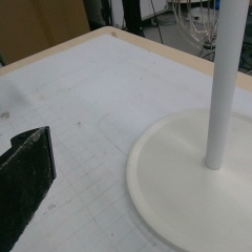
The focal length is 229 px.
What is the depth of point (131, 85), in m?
0.436
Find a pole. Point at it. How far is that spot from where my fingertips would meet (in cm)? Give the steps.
Where the fingertips would meet: at (155, 138), depth ≈ 11.2 cm
Pole: at (224, 79), depth ≈ 18.4 cm
Forward = object depth − fingertip depth = 18.4 − 11.2 = 7.2 cm
Right of the fingertips ≈ 6.1 cm
Down from the fingertips ≈ -4.4 cm
Straight-line distance = √(forward² + right² + down²) = √(7.2² + 6.1² + (-4.4)²) = 10.4 cm
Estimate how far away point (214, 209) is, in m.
0.229
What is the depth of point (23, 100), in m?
0.448
